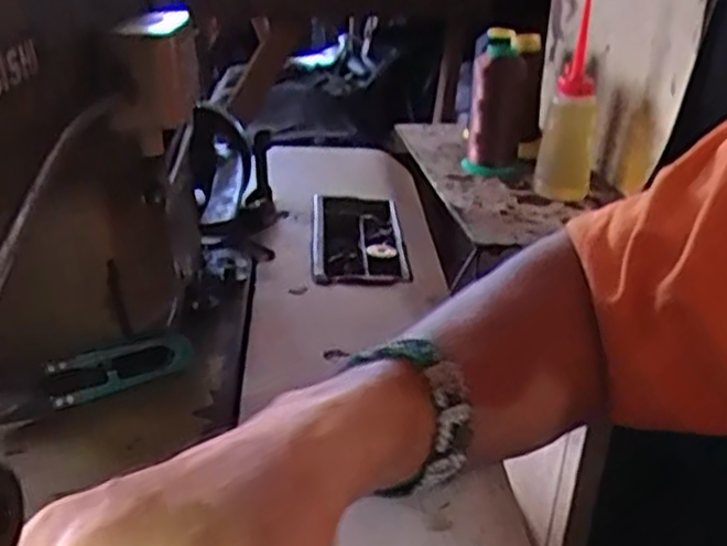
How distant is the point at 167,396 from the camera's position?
37.8 cm

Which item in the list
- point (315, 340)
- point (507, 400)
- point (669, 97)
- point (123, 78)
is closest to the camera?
point (123, 78)

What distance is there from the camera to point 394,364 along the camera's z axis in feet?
0.988

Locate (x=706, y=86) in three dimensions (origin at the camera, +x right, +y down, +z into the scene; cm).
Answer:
(27.2, -14.8, 62.6)

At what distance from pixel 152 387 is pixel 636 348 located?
0.227 meters

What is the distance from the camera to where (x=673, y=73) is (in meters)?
0.668

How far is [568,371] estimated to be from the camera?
0.357m

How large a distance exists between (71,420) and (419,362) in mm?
170

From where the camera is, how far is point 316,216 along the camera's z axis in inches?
22.83

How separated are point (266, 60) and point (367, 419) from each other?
61.43 inches

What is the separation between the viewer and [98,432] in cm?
35.6

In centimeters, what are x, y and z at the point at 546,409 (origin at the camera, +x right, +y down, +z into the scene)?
(8.1, 6.1, 35.0)

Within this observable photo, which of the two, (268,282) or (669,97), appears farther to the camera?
(669,97)

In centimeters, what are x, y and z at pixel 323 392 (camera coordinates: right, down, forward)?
(-1.5, 4.4, 28.9)

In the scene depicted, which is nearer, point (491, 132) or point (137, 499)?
point (137, 499)

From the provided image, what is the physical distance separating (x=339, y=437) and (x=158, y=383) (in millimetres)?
151

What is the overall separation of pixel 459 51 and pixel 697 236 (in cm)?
151.4

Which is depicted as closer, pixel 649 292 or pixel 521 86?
pixel 649 292

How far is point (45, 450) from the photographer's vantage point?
0.345m

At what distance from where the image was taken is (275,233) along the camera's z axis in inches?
21.75

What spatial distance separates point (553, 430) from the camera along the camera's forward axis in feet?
1.179

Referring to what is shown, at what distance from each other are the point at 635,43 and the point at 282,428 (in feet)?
1.971

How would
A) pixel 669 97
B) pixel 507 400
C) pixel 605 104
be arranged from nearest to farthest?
pixel 507 400
pixel 669 97
pixel 605 104
